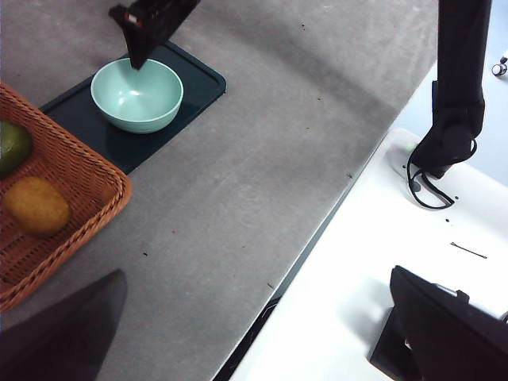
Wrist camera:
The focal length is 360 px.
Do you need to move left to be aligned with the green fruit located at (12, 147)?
yes
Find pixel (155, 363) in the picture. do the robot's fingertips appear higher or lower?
In the picture, the robot's fingertips appear higher than pixel (155, 363).
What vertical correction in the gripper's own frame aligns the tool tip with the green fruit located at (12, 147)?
Move the gripper 2.9 centimeters down.
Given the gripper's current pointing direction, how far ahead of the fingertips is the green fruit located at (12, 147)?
Around 31.2 centimeters to go.
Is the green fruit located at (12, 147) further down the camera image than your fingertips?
No.
